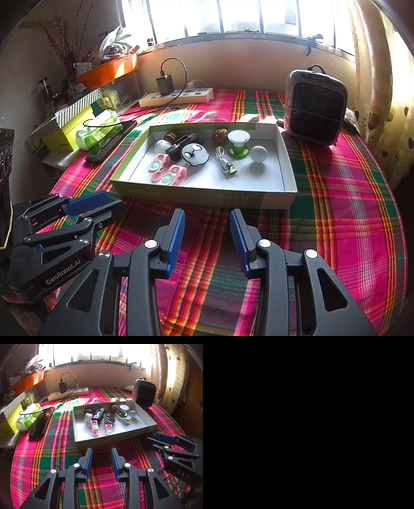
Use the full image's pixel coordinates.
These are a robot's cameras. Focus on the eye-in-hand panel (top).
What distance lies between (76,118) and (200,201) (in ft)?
1.601

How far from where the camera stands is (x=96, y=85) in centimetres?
42.4

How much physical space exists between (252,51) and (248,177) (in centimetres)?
47.7

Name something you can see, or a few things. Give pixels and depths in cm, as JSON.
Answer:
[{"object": "green spool", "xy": [238, 145], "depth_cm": 23.7}]

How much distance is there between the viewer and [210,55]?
0.464 meters

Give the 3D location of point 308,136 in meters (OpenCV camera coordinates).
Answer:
(0.187, -0.068, 0.241)

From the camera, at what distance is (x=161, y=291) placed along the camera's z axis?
0.126 metres

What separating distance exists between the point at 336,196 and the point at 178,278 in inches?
9.10

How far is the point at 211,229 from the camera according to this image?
0.172 meters

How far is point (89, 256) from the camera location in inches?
2.98

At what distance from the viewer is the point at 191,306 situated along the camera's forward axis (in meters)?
0.113

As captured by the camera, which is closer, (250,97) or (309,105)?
(309,105)

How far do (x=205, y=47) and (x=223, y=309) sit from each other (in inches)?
26.61

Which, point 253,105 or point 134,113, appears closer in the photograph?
point 253,105

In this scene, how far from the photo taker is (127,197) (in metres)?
0.219

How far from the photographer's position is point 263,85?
1.594ft

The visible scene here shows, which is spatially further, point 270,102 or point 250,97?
point 250,97

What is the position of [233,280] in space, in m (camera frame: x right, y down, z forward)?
(0.026, 0.105, 0.130)
